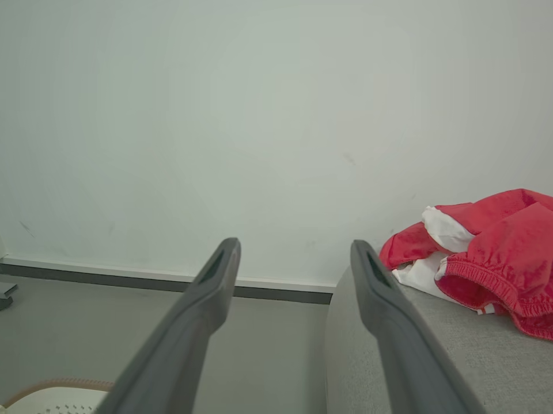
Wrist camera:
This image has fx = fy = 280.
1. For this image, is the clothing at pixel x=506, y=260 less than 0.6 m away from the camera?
yep
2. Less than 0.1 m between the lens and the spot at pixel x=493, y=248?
nope
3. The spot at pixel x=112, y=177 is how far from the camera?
The depth is 0.745 m.
